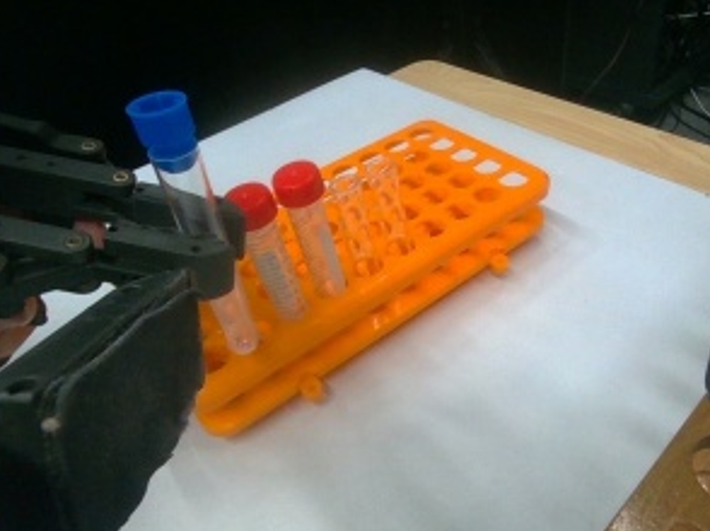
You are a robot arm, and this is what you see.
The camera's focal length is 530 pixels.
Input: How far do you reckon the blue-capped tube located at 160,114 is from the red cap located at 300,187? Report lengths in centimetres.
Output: 6.9 centimetres
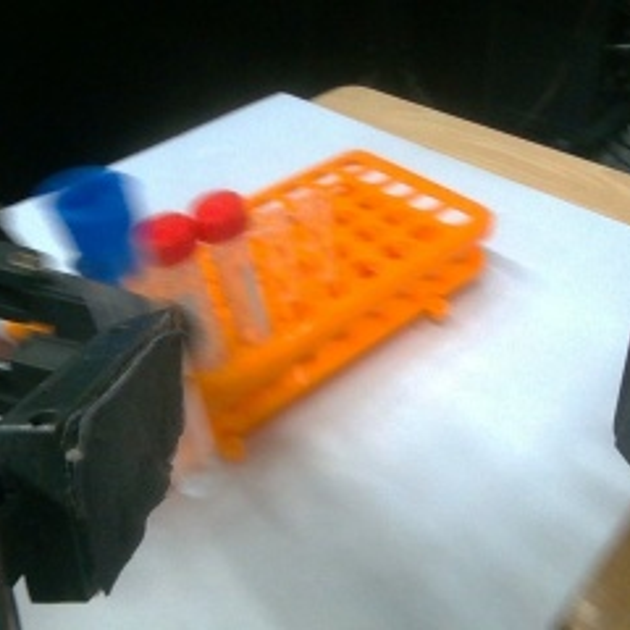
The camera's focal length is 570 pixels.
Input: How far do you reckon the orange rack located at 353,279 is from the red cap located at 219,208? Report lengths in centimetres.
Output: 9.7 centimetres
